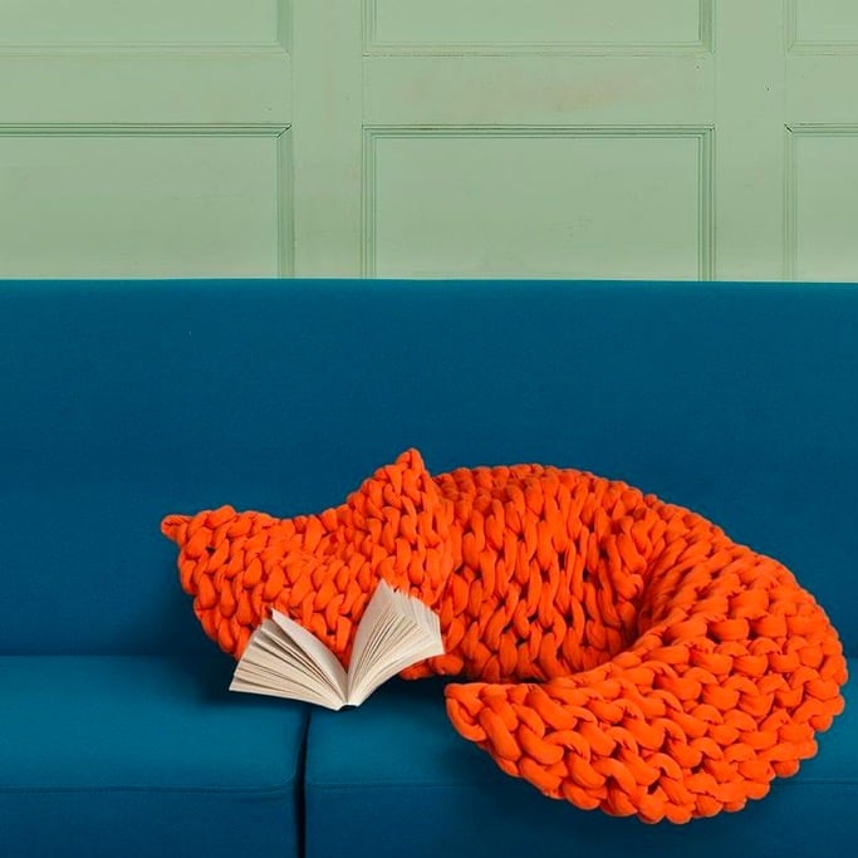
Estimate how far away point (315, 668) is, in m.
5.117
